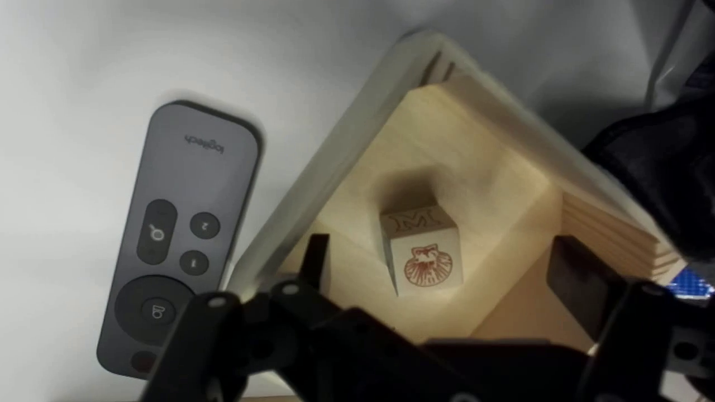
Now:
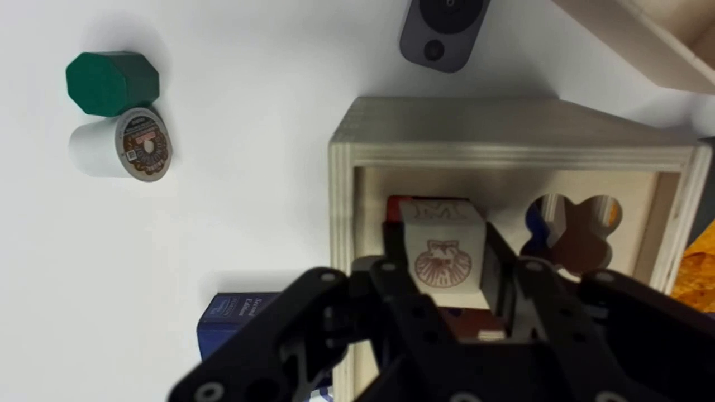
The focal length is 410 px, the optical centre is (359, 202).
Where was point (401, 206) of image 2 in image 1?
moved
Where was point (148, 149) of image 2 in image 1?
out of view
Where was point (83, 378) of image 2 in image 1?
out of view
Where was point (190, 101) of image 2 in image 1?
out of view
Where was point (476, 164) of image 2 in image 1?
moved
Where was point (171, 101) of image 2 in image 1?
out of view
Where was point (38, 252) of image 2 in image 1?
out of view
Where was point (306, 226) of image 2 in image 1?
out of view
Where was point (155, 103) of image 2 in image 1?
out of view
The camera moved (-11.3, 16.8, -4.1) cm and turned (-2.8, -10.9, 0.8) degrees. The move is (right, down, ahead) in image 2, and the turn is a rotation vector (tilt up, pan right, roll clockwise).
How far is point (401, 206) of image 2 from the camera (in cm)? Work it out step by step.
In image 1: it moved, so can't triangulate
Estimated depth ≈ 16.5 cm
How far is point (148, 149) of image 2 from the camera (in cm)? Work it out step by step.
In image 1: out of view, so can't triangulate
Estimated depth ≈ 28.0 cm
